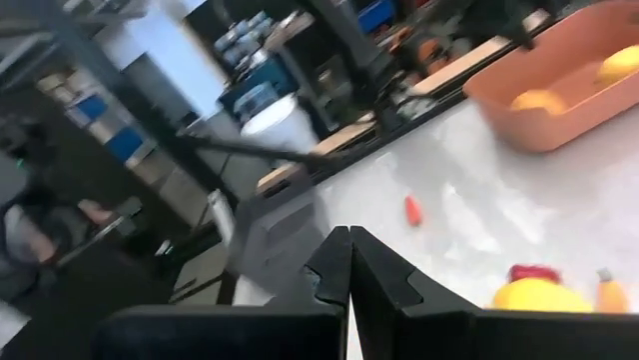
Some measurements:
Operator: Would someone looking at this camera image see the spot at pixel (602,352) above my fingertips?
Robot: No.
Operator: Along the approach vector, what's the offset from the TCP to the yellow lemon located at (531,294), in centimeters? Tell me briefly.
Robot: Roughly 10.2 cm.
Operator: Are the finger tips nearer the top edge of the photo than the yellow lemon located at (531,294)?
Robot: Yes.
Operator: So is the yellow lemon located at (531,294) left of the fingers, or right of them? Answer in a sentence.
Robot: Pretty sure it's right.
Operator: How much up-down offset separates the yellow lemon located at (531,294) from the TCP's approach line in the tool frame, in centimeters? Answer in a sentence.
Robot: Moving 10.9 cm down aligns it.
